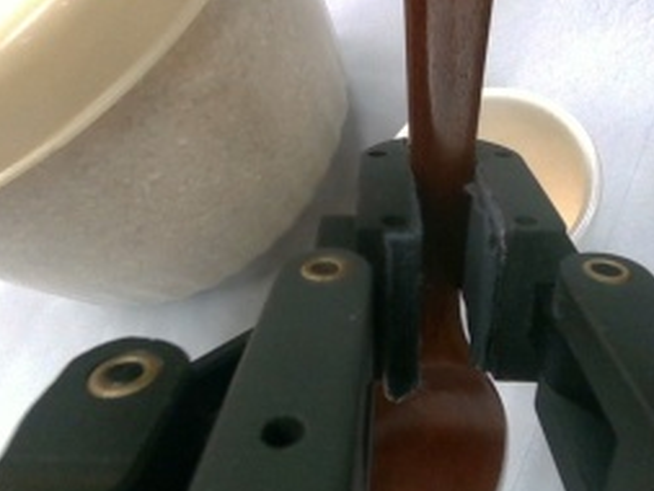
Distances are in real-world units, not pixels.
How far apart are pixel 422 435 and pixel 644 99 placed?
7.43 inches

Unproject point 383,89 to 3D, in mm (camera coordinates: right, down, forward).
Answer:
(27, -74, 264)

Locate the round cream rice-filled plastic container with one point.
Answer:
[107, 125]

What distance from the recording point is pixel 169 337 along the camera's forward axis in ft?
0.834

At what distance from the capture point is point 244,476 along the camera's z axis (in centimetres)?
5.0

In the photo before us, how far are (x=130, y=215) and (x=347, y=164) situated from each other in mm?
109

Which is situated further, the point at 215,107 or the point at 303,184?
the point at 303,184

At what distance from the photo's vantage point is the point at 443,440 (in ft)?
0.316

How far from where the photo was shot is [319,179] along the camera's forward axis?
23.1cm

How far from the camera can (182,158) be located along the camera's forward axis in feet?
0.549

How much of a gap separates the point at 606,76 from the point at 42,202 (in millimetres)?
213

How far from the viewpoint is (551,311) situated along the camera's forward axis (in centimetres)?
7.9

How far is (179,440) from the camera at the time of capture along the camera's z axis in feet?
0.210

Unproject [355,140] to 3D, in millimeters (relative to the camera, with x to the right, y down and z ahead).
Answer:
(14, -48, 257)

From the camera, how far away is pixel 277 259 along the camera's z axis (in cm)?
24.9

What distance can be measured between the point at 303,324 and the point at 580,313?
35mm

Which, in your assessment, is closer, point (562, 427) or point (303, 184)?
point (562, 427)

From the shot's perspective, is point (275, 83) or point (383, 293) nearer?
point (383, 293)
